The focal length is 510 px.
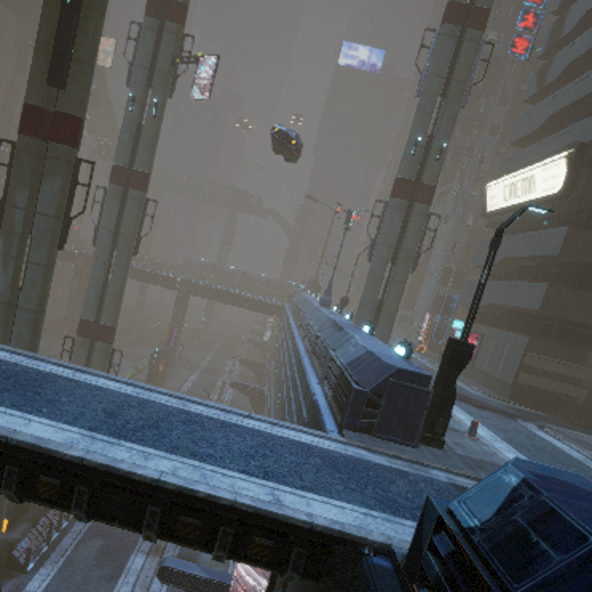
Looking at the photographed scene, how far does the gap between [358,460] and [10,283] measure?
14.3 m

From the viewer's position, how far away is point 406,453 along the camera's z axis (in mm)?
13053

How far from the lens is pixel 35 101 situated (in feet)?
58.0

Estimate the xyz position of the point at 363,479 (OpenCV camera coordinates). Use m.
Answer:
(1.30, 3.76, 10.32)

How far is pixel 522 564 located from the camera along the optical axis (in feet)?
16.8

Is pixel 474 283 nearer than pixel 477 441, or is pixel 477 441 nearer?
pixel 477 441

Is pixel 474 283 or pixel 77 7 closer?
pixel 77 7

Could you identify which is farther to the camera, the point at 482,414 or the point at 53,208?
the point at 482,414

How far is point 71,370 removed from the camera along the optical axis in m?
11.9

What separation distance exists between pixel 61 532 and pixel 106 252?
15372 mm

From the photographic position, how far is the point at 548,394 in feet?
95.6

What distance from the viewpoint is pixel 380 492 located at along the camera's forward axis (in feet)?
32.5

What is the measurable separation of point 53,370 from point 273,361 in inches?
1811

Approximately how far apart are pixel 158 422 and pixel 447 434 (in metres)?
10.1

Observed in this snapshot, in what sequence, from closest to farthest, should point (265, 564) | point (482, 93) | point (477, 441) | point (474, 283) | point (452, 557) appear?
point (452, 557) → point (265, 564) → point (477, 441) → point (474, 283) → point (482, 93)

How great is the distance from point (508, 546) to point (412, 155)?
25979 millimetres

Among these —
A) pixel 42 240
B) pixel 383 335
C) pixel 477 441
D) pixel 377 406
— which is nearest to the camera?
pixel 377 406

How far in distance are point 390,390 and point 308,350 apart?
45.0ft

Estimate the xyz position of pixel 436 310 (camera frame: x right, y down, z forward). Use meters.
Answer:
(14.44, 1.87, 56.66)

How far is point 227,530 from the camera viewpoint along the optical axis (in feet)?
28.0

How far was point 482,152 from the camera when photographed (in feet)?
184

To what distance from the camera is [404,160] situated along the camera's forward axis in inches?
1151

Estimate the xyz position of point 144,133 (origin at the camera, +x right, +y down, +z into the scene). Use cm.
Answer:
(-858, -893, 2839)
